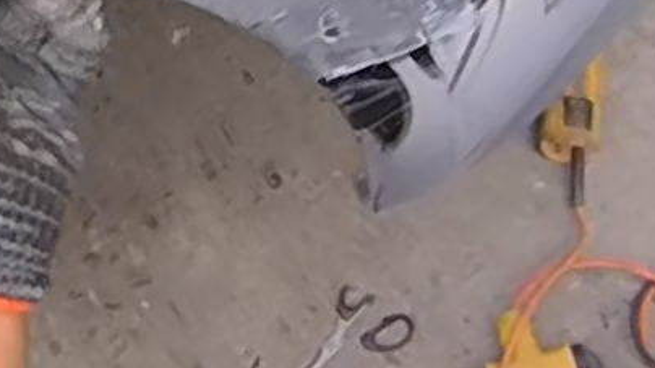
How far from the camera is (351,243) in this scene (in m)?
1.018

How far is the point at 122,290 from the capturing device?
0.994m

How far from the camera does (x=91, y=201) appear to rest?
3.406 ft

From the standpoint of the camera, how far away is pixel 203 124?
1086 millimetres

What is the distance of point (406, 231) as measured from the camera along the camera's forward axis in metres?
1.034

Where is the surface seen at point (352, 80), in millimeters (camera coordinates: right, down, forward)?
(12, -48, 473)

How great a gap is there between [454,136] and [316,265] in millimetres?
451

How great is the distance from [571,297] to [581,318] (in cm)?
2.2

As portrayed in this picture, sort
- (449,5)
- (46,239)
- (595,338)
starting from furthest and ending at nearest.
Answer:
(595,338), (449,5), (46,239)

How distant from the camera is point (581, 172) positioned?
1.022m

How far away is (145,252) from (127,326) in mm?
75

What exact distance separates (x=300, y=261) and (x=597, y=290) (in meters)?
0.283

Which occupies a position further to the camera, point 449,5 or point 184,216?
point 184,216

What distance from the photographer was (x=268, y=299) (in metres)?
0.982

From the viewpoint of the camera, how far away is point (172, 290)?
3.251ft

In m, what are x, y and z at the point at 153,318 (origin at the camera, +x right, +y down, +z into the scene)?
(-0.164, 0.125, 0.981)

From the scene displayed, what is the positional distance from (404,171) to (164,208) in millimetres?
505

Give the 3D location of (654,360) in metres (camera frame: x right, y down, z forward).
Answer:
(0.298, 0.160, 0.951)

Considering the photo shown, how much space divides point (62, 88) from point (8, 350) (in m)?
0.096

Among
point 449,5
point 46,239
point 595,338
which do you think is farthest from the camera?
point 595,338

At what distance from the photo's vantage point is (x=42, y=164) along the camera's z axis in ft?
1.157

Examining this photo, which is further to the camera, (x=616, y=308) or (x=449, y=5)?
(x=616, y=308)
